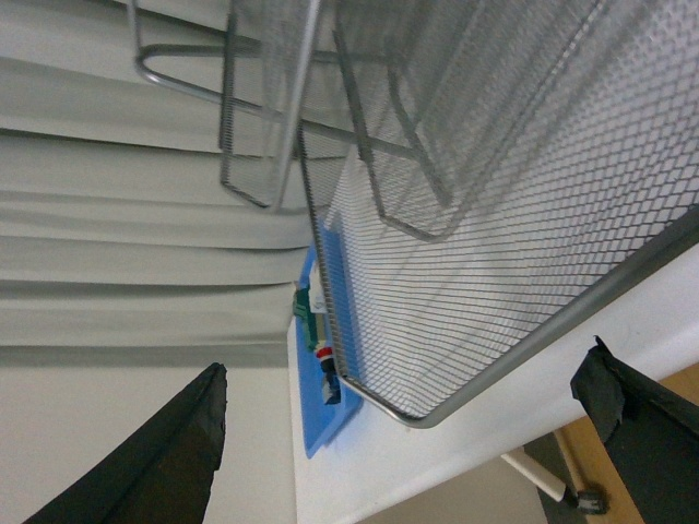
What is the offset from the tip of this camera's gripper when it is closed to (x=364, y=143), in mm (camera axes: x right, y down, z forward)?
(4, -131, 282)

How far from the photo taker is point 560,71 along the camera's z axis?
25.4cm

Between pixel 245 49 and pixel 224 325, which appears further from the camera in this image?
pixel 224 325

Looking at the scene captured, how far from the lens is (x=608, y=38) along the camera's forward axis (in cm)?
22.3

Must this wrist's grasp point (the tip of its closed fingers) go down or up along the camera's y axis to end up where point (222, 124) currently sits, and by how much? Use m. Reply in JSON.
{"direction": "up", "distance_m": 0.132}

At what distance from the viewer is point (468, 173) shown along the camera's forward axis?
33.7 cm

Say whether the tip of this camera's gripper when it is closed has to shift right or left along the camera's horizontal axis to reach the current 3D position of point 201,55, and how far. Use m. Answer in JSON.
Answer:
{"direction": "left", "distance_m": 0.145}

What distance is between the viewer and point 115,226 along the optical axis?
68.8cm

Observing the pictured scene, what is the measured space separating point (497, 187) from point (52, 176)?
1.872 feet

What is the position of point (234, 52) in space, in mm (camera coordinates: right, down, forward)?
(-105, -195, 393)

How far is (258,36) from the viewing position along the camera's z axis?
1.357ft

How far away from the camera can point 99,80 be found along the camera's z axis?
48.9 cm

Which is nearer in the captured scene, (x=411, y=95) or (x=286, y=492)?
(x=411, y=95)

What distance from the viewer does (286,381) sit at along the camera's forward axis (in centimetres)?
106.0

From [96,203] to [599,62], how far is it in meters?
0.65

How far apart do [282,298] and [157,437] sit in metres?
0.90

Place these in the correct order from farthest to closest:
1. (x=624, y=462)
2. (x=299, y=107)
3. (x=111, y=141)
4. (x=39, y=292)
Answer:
(x=39, y=292) → (x=111, y=141) → (x=299, y=107) → (x=624, y=462)

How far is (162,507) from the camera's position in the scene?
0.07 m

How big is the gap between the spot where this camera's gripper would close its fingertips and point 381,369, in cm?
17.3

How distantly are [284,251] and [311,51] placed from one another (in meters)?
0.65

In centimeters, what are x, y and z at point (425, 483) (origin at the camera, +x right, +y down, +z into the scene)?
(6.9, 19.9, 39.8)

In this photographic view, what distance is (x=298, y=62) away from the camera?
0.19 meters

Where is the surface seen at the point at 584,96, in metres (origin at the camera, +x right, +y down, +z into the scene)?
(0.129, -0.094, 0.236)

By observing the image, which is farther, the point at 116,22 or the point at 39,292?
the point at 39,292

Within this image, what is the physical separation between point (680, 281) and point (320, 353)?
0.49 meters

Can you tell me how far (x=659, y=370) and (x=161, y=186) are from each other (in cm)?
61.4

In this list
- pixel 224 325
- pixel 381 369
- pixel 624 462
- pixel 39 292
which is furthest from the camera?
pixel 224 325
